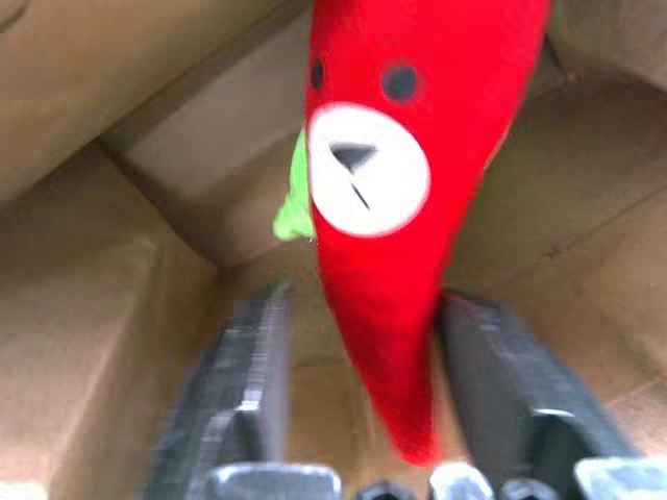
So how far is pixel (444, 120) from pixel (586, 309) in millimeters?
Just about 85 millimeters.
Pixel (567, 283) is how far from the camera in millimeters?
Roughly 132 millimeters from the viewpoint.
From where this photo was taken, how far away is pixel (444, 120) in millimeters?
78 millimeters from the camera.
